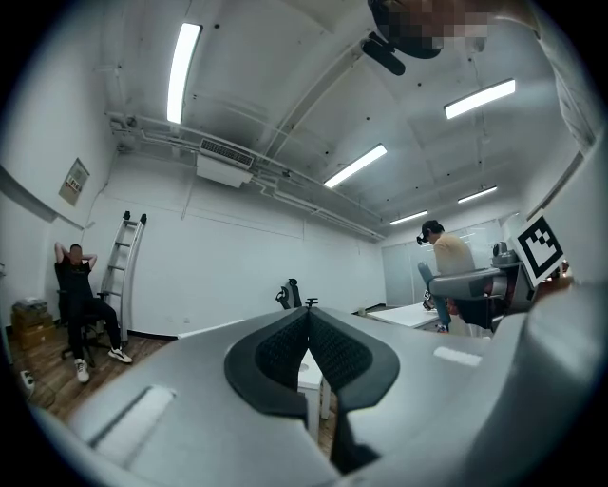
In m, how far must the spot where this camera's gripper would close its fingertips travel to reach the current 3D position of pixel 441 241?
3.935

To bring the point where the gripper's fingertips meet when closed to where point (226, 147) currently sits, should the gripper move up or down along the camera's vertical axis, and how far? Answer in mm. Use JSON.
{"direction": "up", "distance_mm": 4585}

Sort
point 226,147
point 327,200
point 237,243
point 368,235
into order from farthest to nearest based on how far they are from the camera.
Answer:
1. point 368,235
2. point 327,200
3. point 237,243
4. point 226,147

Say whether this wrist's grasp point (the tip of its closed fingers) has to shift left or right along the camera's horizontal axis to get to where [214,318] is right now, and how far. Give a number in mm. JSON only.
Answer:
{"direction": "left", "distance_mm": 4951}

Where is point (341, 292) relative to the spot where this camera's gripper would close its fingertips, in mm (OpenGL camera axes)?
(2524, -4121, -11913)

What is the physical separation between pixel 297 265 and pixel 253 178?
626.4 cm

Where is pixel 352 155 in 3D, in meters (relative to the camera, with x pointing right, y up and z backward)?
(2.644, 5.839, -8.339)

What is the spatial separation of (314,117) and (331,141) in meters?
1.805

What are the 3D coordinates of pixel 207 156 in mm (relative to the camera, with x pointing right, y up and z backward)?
(-5074, 4274, -5405)

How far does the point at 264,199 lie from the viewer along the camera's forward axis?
946.4 cm

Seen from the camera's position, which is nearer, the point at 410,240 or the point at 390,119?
the point at 390,119

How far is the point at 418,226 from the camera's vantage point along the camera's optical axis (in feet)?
45.613

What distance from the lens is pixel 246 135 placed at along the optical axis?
6099 millimetres

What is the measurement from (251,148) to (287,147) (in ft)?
7.003

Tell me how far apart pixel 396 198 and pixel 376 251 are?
7.221m

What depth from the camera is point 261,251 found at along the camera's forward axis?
8542 millimetres

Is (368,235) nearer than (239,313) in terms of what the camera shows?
No

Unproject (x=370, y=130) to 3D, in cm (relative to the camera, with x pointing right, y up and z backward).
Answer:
(322.2, 639.2, -649.8)

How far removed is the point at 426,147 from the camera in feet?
23.219

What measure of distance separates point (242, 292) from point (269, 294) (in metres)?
1.602

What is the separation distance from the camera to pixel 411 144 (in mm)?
7021

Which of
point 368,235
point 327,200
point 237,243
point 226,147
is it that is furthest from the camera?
point 368,235

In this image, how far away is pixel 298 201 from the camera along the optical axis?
8896 mm

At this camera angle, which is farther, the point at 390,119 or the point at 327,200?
the point at 327,200

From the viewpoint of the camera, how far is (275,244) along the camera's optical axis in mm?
9207

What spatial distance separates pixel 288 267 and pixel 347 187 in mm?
8297

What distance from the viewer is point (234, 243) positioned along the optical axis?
24.812 feet
